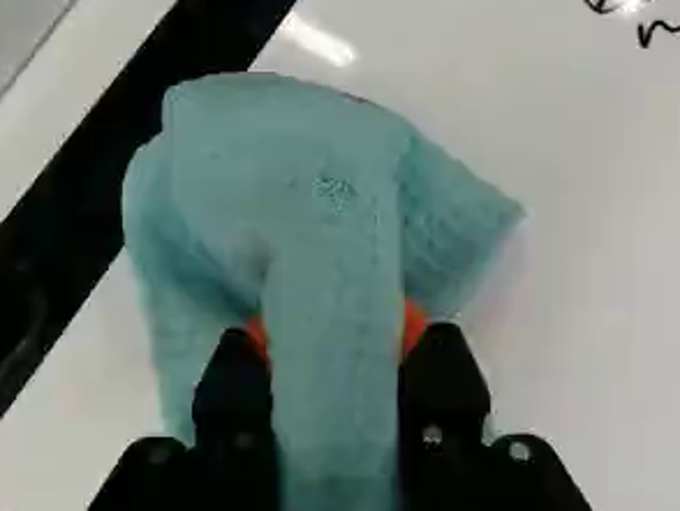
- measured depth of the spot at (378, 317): 0.126 m.
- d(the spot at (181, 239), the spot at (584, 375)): 0.150 m.
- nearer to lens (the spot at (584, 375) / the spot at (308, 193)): The spot at (308, 193).
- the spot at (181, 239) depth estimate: 0.163 m.
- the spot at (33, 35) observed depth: 0.276 m.
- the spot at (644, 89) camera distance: 0.224 m.
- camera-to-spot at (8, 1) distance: 0.251 m.
